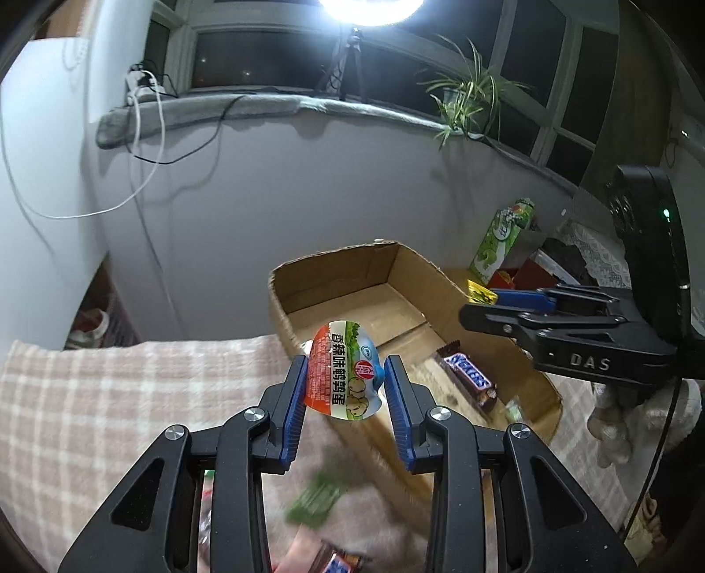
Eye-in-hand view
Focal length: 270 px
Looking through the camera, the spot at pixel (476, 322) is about 0.161 m away.
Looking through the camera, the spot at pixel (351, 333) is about 0.111 m away.
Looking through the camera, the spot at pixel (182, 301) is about 0.633 m away.
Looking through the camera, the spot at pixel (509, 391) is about 0.223 m away.
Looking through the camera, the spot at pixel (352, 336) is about 0.110 m away.
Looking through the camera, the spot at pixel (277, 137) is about 0.450 m away.
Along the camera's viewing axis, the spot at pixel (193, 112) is 0.352 m out.
